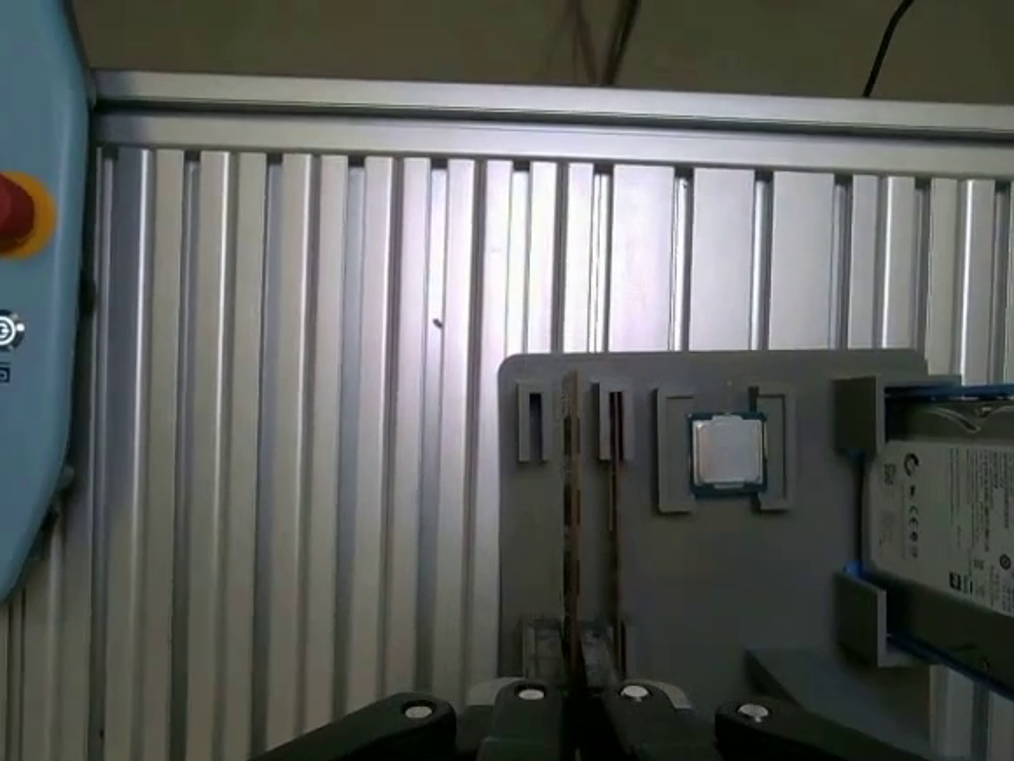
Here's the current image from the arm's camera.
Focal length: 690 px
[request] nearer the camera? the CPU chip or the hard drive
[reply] hard drive
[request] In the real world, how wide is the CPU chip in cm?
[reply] 3.3
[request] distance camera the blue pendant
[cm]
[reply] 29.4
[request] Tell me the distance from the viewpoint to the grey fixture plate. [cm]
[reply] 32.7
